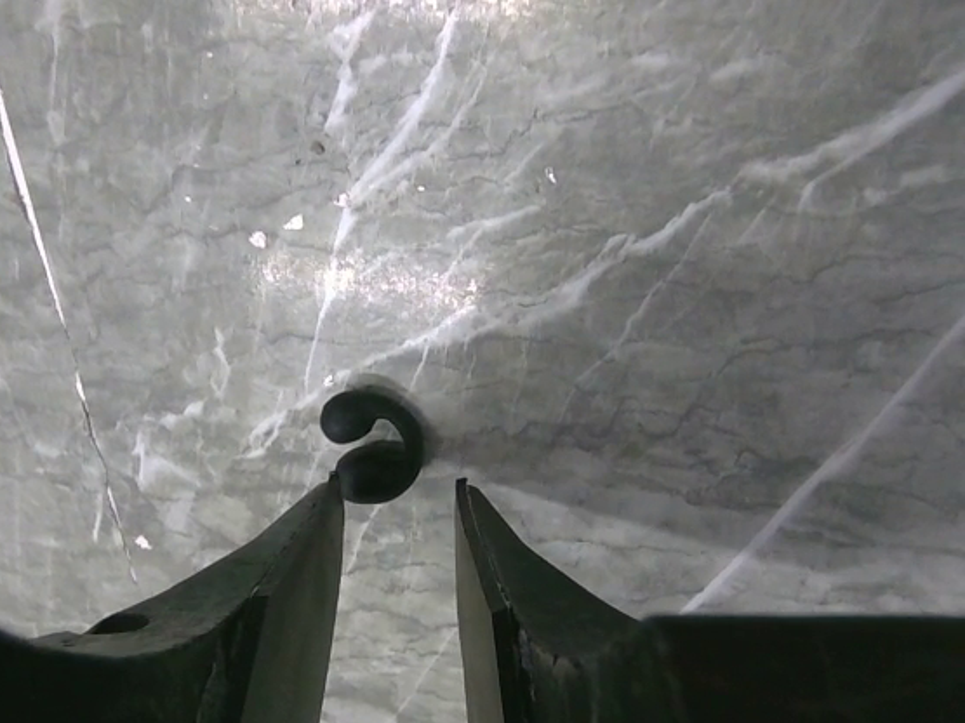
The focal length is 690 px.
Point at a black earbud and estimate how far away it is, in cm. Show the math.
Position in the image: (376, 470)
Edges: (359, 390), (394, 498)
Apparent span = √((394 - 359)² + (498 - 390)²) = 114 px
True span ≈ 2.7 cm
Depth = focal length × true span / apparent span = 690 × 2.7 / 114 = 16.3 cm
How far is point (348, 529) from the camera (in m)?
0.18
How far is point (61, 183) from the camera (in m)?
0.17
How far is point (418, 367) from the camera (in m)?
0.15
